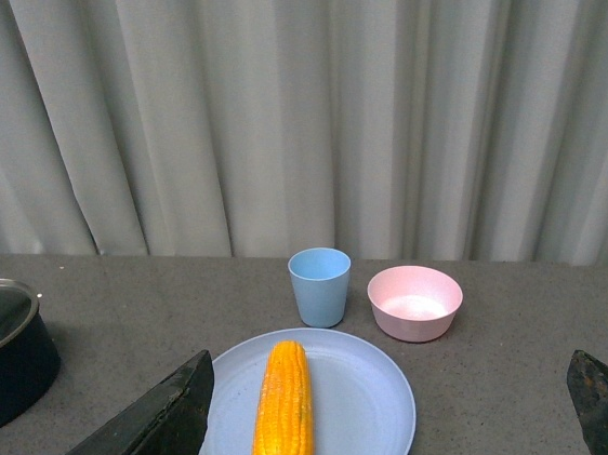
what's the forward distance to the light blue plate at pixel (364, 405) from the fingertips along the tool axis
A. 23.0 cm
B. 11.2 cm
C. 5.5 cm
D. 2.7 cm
A.
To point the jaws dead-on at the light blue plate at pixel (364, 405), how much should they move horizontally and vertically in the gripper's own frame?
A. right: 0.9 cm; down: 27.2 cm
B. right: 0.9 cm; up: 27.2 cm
A.
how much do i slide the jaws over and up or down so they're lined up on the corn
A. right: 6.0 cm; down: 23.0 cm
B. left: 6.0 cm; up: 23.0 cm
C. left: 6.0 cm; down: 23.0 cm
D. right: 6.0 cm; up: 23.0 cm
C.
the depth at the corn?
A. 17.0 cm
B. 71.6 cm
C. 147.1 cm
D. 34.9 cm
D.
